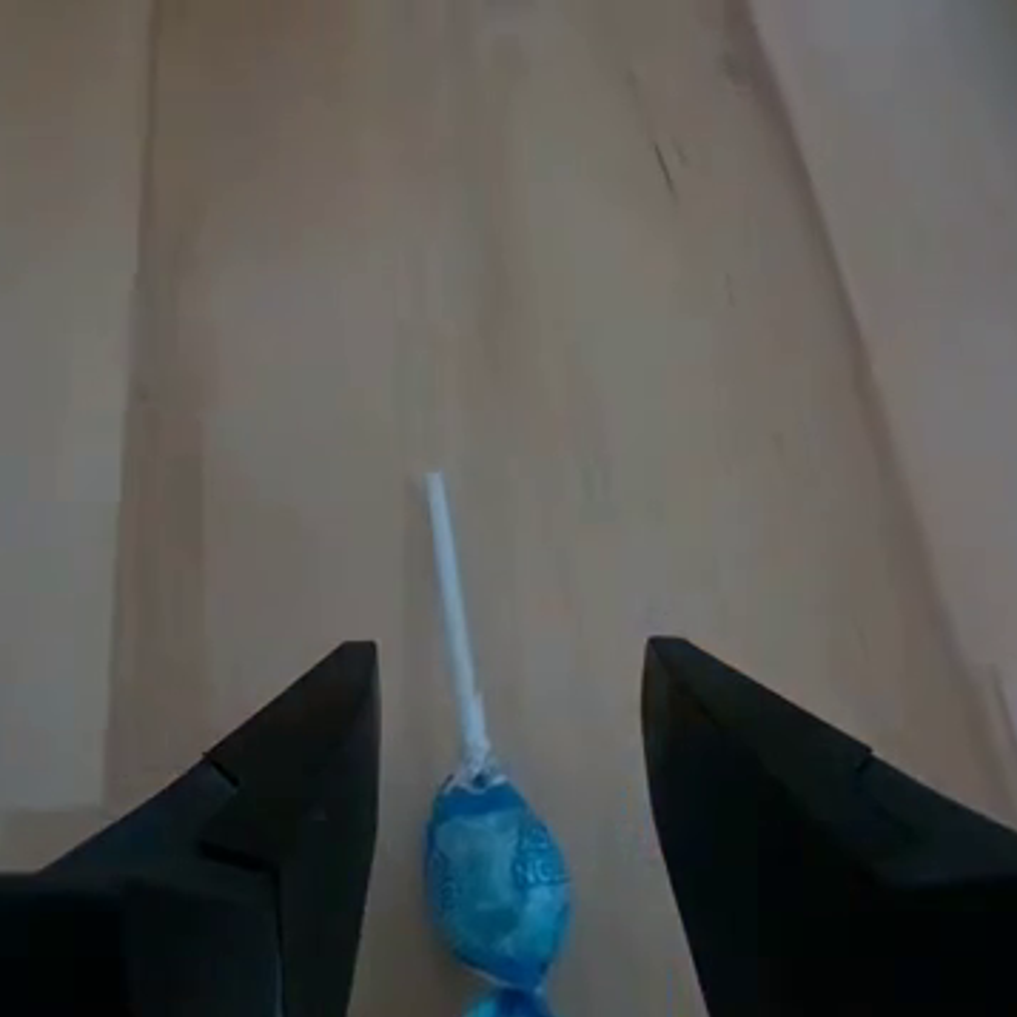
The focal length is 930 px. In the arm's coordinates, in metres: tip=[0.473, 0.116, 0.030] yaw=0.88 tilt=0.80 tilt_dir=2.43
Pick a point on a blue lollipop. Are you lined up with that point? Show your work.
Blue lollipop: pixel (497, 873)
Spot straight below the gripper: (466, 737)
Gap right in the image ≈ 0.002 m
Gap up in the image ≈ -0.020 m
Image right, in the arm's axes = (cos(yaw), sin(yaw)) = (cos(0.88), sin(0.88)) = (0.637, 0.771)
Image up, in the arm's axes = (-sin(yaw), cos(yaw)) = (-0.771, 0.637)
Move = gap right × image right + gap up × image up = 0.002 × (0.637, 0.771) + (-0.020) × (-0.771, 0.637) = (0.017, -0.011) m
New position = tip + move = (0.473, 0.116) + (0.017, -0.011) = (0.490, 0.105) m
Distance to move = √(0.017² + (-0.011)²) = 0.02025 m
Lined up (within 0.02 m)? 0.02025 ≥ 0.02, so no
